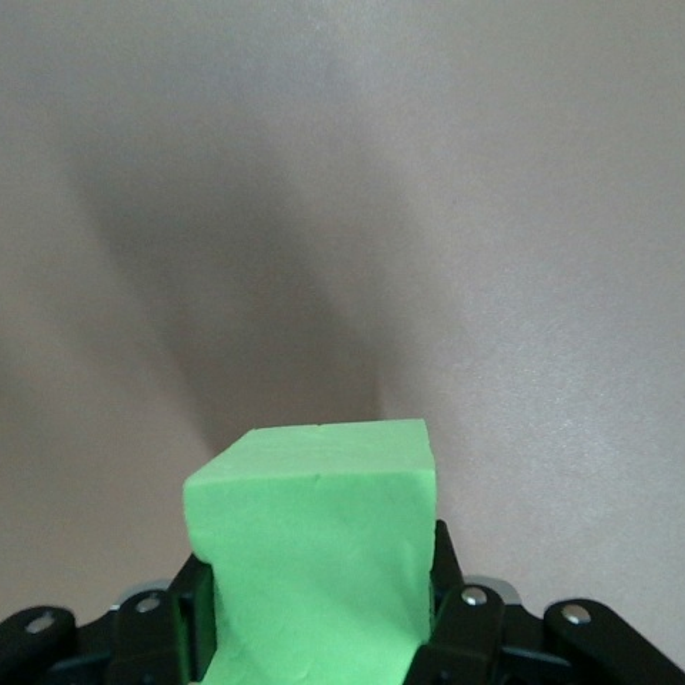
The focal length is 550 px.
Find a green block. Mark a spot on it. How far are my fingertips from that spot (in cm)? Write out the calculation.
Where the fingertips would meet: at (328, 545), depth ≈ 16.4 cm
Green block: at (311, 517), depth ≈ 12.2 cm
Ahead = object depth − fingertip depth = 12.2 − 16.4 = -4.2 cm
Right of the fingertips ≈ -0.1 cm
Down from the fingertips ≈ -2.2 cm
Straight-line distance = √(ahead² + right² + down²) = √((-4.2)² + (-0.1)² + (-2.2)²) = 4.7 cm
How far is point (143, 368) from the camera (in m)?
0.235
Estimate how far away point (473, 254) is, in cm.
22.1
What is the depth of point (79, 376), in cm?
23.8
